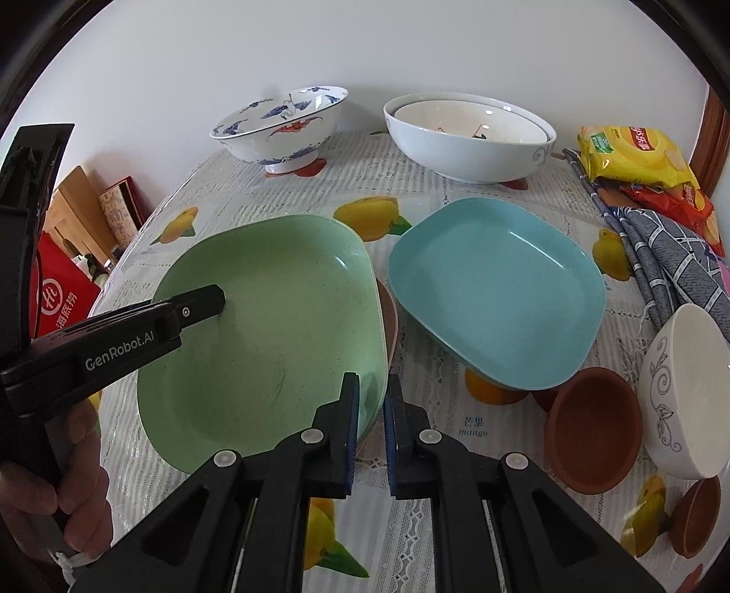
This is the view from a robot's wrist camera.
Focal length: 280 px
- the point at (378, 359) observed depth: 12.2 centimeters
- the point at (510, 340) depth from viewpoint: 16.3 centimeters
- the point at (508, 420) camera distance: 14.1 centimeters
